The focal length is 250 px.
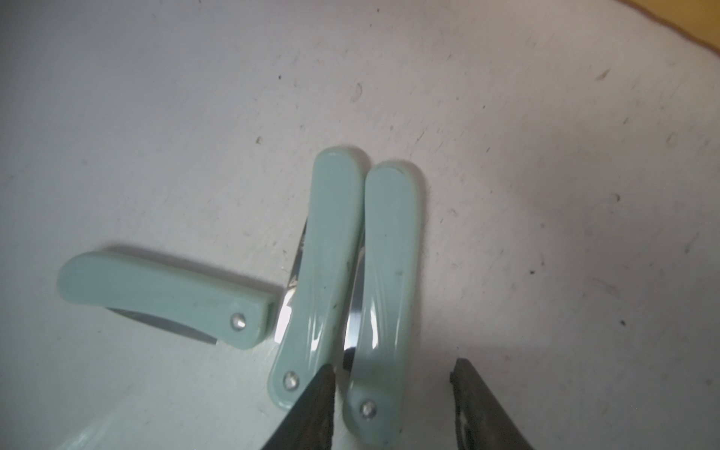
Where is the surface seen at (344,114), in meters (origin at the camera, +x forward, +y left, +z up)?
(0.115, 0.013, 0.050)

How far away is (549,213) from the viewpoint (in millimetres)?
101

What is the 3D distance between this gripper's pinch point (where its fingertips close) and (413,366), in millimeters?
12

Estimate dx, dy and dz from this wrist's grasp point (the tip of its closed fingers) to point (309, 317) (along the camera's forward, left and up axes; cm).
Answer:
(0.4, 2.9, 2.0)

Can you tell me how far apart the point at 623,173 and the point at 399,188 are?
0.293 ft

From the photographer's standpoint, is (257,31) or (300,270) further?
(257,31)

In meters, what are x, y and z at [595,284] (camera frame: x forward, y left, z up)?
(0.096, -0.085, -0.019)

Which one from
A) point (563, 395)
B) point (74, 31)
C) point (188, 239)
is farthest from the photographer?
point (74, 31)

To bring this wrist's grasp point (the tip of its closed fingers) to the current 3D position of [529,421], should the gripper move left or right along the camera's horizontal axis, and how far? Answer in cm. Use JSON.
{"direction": "right", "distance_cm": 5.2}

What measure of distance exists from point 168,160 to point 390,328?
0.420 ft

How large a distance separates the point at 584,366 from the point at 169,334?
0.560ft

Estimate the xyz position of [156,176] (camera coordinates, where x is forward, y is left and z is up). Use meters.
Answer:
(0.122, 0.105, 0.025)

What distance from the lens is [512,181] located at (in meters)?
0.104

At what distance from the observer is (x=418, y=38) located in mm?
116

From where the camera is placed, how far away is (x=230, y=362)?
0.354 ft

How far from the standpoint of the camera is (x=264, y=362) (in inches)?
4.18

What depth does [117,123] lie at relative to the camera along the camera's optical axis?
128mm

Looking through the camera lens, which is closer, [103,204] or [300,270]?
[300,270]

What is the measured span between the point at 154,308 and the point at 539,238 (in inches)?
6.37

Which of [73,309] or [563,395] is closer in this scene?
[563,395]

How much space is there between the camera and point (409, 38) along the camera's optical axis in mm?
116

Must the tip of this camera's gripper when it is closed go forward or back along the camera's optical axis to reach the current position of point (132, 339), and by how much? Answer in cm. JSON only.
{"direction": "forward", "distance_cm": 2.0}

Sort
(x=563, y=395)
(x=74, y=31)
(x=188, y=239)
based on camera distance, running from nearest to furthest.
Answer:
(x=563, y=395) < (x=188, y=239) < (x=74, y=31)

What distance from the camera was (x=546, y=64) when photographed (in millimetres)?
109

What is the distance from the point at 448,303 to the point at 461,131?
0.223 ft

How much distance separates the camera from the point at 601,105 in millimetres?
104

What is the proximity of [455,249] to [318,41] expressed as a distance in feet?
0.366
